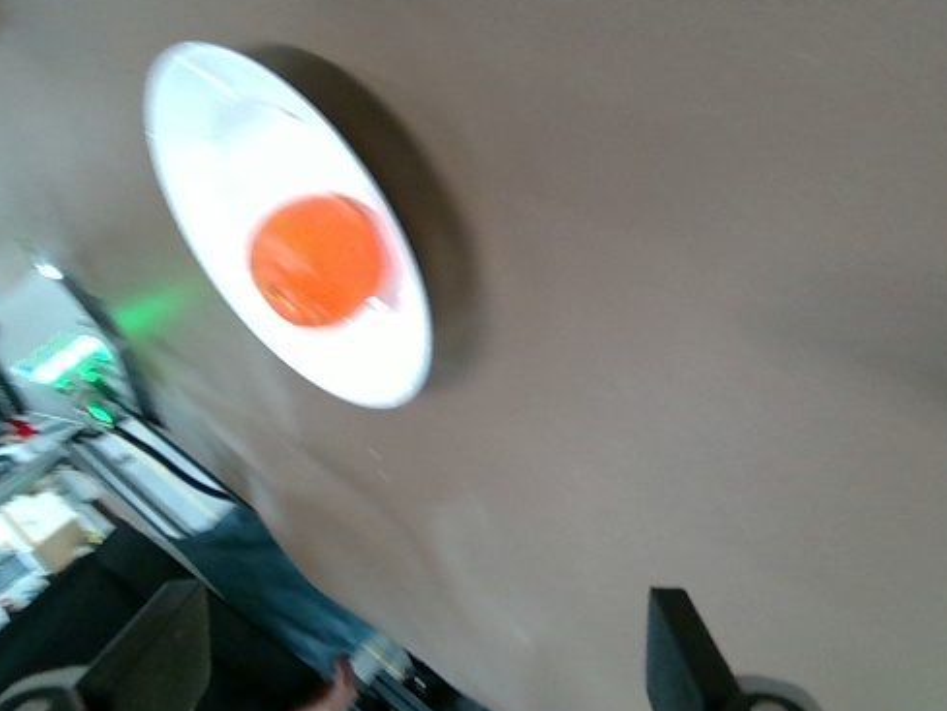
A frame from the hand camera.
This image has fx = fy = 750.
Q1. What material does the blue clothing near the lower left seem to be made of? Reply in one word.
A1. Fabric

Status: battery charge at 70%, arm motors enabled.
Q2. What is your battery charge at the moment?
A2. My battery charge is at 70%.

Q3. Report the distance the orange @ (318, 260) lies ahead of the fingertips along the gripper's heading. In inches, please.
A3. 8.9 in

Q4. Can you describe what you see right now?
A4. A round orange object sits on a white plate on a brownish surface, with dark gripper fingers at the bottom and a cluttered, green-lit area at the left.

Q5. How much should the hand move up or down, in its own frame, to line up with the orange @ (318, 260) (inches)?
A5. up by 2.7 in

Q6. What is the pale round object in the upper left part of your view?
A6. A white plate

